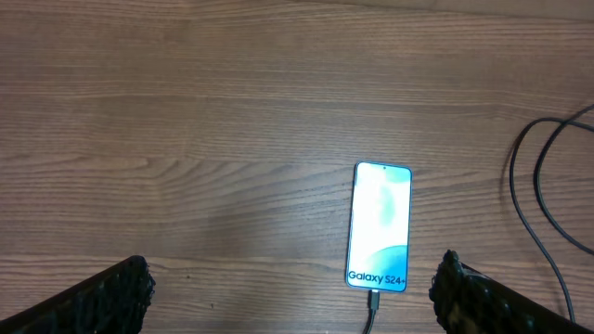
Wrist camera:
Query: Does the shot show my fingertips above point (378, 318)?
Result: yes
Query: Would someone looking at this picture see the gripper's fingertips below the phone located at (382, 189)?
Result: yes
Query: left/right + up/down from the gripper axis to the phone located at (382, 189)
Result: 4.4in right and 5.0in down
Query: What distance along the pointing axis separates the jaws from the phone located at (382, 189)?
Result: 10.6in
